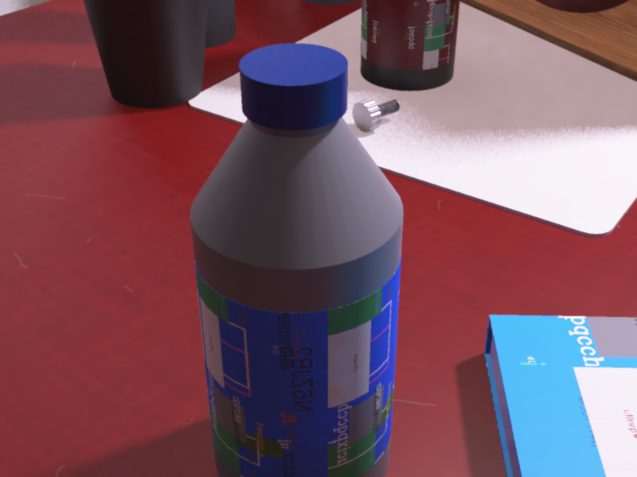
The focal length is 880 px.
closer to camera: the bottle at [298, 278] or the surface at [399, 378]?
The bottle at [298, 278] is nearer the lens.
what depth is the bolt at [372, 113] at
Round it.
It's 53cm away.
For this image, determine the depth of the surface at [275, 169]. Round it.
24cm, roughly.
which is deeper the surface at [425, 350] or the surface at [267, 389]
The surface at [425, 350] lies farther out.
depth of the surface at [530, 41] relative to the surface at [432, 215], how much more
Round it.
20cm behind.
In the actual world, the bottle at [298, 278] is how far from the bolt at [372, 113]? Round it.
30cm or so.
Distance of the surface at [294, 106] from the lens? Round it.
Maybe 23cm.
